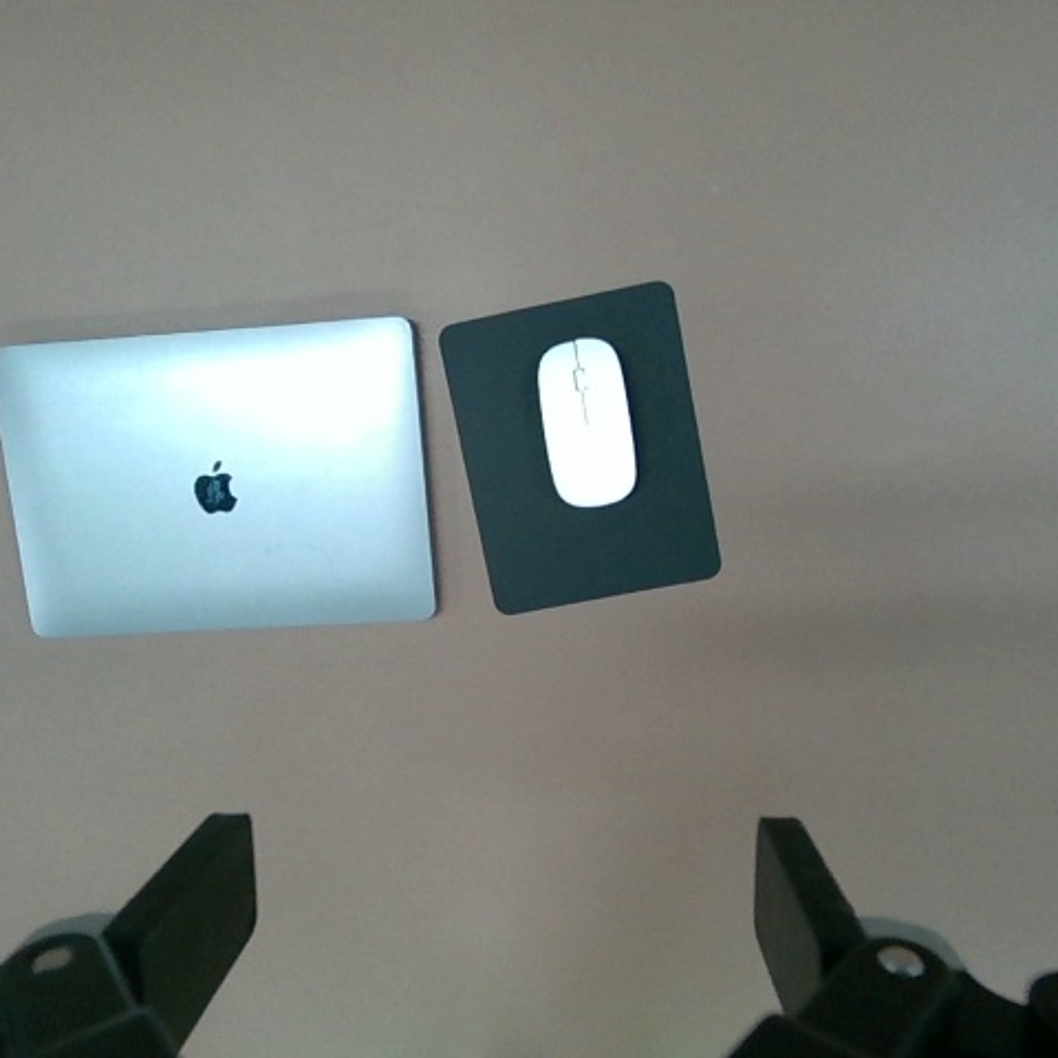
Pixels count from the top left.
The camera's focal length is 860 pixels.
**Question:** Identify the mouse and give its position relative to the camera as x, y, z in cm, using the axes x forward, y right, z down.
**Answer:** (57.4, 2.0, -7.2)

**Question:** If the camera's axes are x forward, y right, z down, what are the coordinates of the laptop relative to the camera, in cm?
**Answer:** (60.4, -24.3, -4.2)

